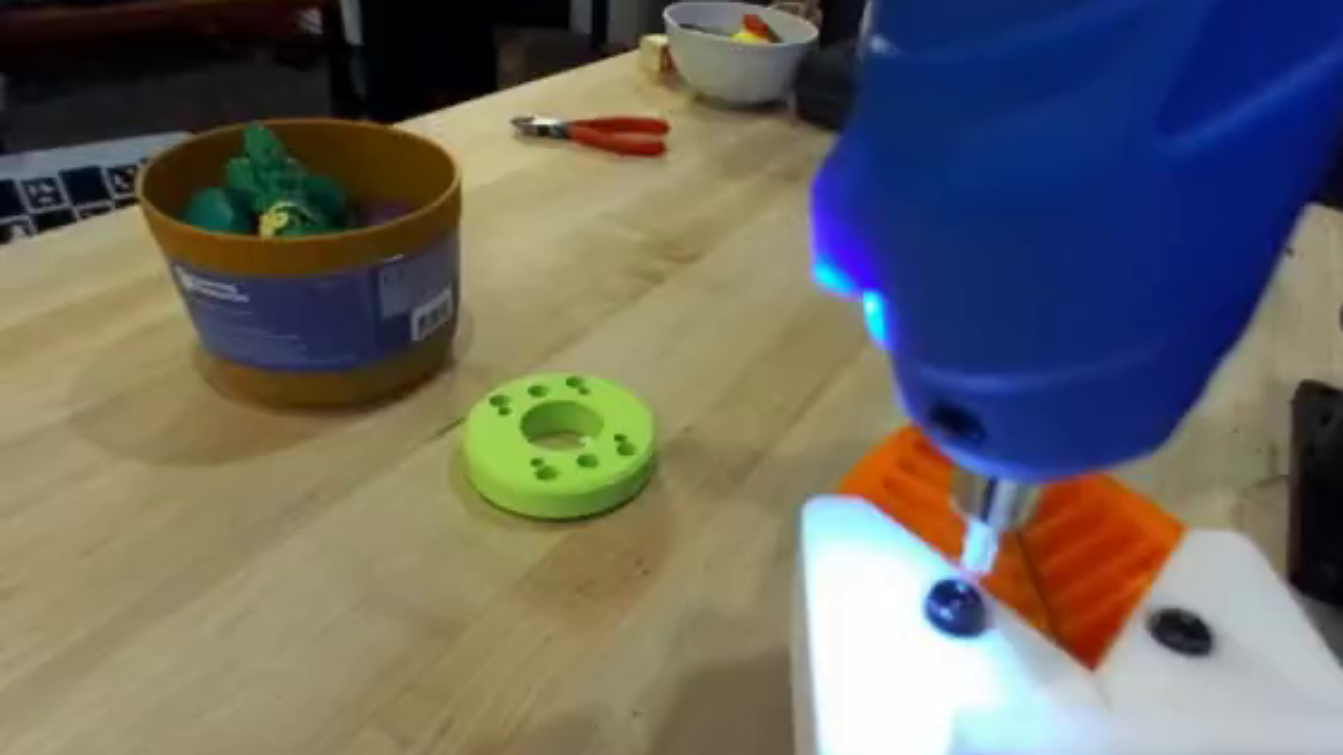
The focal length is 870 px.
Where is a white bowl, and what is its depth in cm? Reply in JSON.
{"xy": [730, 46], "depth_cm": 80.0}
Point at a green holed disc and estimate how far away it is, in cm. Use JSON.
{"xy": [557, 444], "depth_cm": 42.0}
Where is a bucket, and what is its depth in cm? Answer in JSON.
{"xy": [303, 260], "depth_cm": 36.5}
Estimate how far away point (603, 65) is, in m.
0.923
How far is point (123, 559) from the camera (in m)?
0.341
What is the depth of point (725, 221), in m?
0.652
